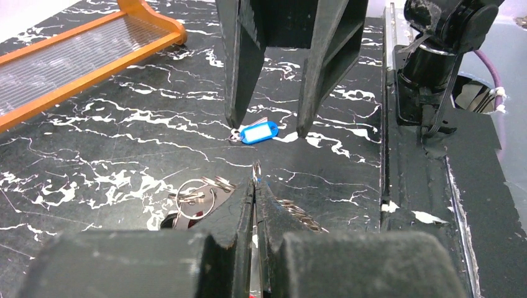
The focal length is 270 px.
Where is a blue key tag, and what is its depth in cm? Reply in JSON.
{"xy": [262, 131], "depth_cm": 33.0}
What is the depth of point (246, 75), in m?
0.155
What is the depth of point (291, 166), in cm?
30.1
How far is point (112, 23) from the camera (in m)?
0.519
